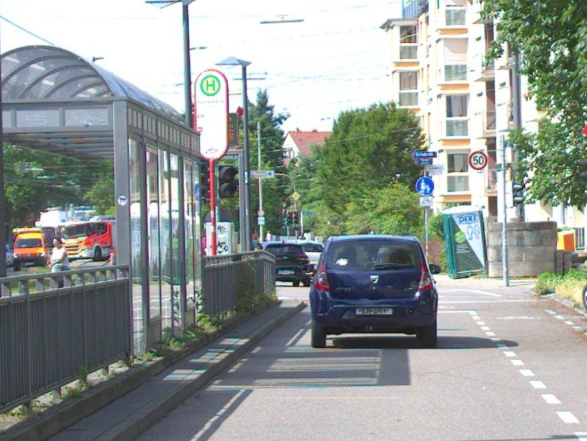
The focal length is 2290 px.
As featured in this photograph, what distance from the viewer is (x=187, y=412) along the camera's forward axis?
19611mm

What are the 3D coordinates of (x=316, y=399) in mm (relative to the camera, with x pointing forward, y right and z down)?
(21184, 207, 1638)

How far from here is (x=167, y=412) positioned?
60.5 ft

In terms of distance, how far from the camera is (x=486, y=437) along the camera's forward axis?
56.7ft

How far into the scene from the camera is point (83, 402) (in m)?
17.2

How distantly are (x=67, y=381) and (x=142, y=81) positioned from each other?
851 centimetres

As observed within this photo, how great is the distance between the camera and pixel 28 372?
15.3 metres

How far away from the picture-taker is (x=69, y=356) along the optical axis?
1712 centimetres

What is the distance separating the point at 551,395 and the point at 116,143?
6087 mm

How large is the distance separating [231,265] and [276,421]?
42.3 feet

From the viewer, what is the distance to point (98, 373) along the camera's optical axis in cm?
1839

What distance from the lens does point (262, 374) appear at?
2485cm

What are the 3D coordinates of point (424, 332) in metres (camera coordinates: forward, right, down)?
(30.36, 1.73, 1.47)

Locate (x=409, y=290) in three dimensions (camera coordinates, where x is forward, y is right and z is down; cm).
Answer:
(2968, 150, 90)

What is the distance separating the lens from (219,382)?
885 inches

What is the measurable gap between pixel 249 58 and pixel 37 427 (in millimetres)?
28558

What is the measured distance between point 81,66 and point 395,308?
6314mm
